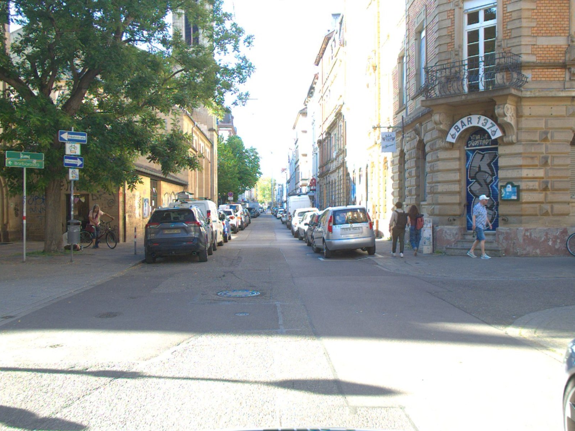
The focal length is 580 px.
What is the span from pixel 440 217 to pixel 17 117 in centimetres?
1279

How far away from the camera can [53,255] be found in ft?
58.3

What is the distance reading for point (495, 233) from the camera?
1777cm

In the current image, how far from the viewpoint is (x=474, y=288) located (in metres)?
10.9

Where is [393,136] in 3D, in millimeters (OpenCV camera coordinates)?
(4110, -2923, 22524)

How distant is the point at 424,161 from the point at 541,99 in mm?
5478

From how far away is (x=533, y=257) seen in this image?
16.4 m

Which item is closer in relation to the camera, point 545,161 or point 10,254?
point 545,161

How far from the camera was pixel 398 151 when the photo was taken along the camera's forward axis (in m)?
25.3

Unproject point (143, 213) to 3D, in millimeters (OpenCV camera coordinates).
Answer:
(-7673, -98, 30743)

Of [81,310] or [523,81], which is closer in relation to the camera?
[81,310]

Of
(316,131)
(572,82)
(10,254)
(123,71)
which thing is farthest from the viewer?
(316,131)

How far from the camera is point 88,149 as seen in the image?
1742 centimetres

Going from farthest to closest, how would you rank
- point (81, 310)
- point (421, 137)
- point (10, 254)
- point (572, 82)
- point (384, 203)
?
point (384, 203), point (421, 137), point (10, 254), point (572, 82), point (81, 310)

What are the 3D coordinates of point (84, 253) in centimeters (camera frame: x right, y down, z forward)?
(-667, 119, 1896)

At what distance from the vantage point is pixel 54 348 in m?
6.42

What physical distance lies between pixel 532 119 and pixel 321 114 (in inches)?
1664

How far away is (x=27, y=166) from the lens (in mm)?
16287

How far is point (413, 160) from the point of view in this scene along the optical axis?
22.4 m

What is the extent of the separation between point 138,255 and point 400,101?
1294 centimetres

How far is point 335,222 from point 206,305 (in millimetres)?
10100

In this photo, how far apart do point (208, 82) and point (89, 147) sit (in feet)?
18.3

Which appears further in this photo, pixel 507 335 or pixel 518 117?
pixel 518 117
